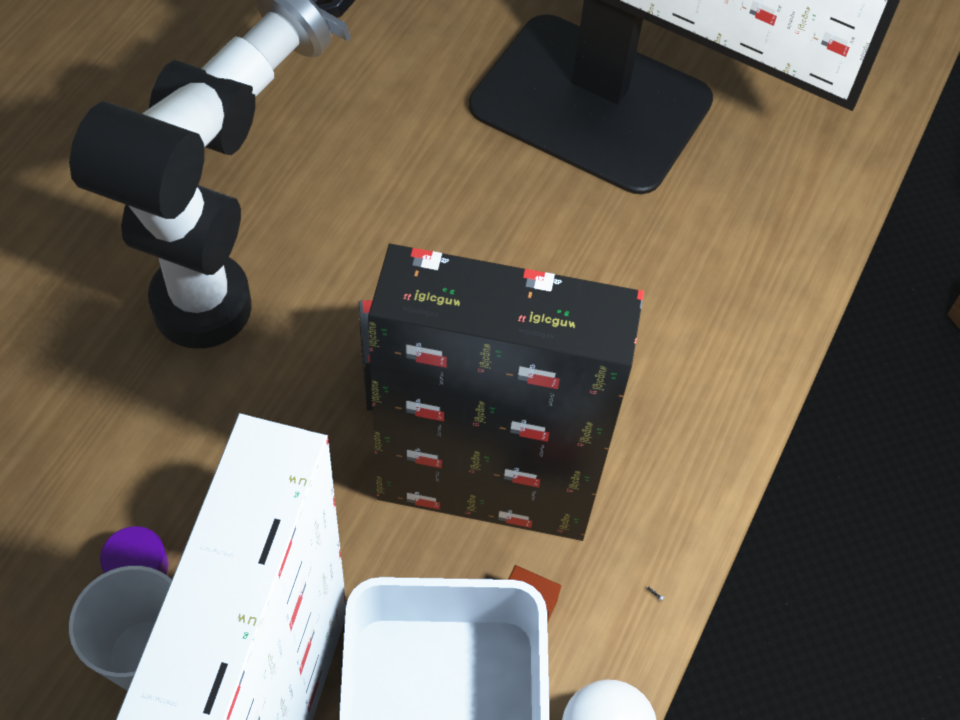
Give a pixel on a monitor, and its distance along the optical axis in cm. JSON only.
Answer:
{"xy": [655, 100], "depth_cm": 140.2}

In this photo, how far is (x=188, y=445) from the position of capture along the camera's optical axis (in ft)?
3.881

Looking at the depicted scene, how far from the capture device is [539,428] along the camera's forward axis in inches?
39.29

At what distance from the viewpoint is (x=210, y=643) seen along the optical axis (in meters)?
0.767

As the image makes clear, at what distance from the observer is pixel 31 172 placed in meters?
1.329

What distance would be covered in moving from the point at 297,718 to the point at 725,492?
1.400ft

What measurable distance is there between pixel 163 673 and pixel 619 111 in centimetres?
83.4

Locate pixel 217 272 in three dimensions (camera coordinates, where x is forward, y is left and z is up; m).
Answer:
(1.185, 0.232, 0.077)

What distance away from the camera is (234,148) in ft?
4.184

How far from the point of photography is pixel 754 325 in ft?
4.183

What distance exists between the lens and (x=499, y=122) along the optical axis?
1377mm

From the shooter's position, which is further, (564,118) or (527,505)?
(564,118)

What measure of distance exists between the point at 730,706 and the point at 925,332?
792 mm

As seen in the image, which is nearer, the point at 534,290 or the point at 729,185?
the point at 534,290

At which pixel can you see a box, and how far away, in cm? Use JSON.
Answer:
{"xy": [496, 388], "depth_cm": 96.0}

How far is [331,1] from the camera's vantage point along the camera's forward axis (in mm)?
1312

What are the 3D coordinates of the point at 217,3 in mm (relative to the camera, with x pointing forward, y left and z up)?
(1458, 285, 387)

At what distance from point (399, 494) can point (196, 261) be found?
0.850ft

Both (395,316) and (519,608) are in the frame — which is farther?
(519,608)
